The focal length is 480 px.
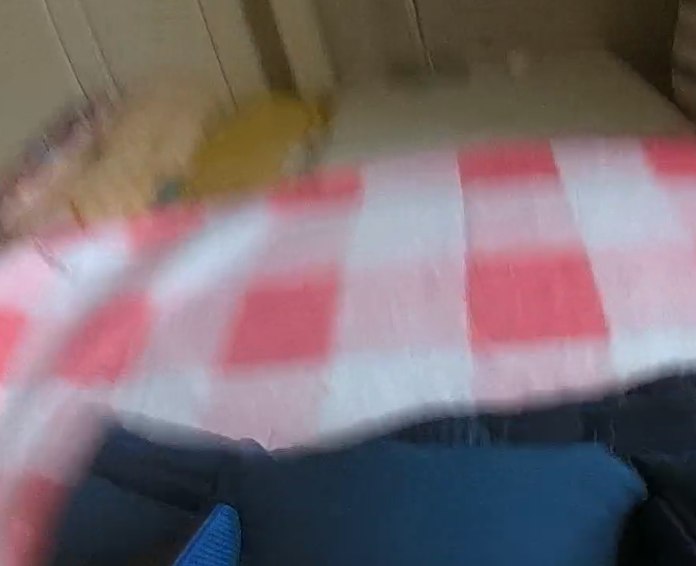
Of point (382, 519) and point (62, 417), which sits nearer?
point (382, 519)

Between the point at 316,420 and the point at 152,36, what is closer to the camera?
the point at 316,420

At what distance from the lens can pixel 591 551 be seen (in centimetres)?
8.4

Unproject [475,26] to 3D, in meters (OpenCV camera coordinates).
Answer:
(0.221, -0.517, 0.837)

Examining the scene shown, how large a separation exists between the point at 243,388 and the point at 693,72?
2.479 feet

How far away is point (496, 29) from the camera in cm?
83.5

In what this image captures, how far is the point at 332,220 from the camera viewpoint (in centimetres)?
27.5

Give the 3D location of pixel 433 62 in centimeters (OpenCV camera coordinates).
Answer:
(14.7, -44.0, 87.6)

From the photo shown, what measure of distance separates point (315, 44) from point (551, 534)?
3.111 ft

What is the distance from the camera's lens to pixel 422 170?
0.948 feet

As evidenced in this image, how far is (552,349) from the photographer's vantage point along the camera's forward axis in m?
0.17

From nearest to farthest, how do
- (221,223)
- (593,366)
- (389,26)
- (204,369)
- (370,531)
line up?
1. (370,531)
2. (593,366)
3. (204,369)
4. (221,223)
5. (389,26)

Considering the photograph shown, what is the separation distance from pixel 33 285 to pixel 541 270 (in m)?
0.35

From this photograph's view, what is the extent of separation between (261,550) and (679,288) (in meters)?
0.19

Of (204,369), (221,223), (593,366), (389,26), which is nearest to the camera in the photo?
(593,366)

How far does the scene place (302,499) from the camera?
0.11 m

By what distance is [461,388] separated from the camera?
174 millimetres

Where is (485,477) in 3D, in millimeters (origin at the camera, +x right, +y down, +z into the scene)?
(31, 44, 100)

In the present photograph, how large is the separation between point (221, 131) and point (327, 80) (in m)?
0.23

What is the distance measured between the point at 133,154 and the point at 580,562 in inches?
34.14

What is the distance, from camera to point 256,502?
0.11m

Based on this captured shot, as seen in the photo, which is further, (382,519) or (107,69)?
(107,69)

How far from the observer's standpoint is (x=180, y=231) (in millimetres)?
323
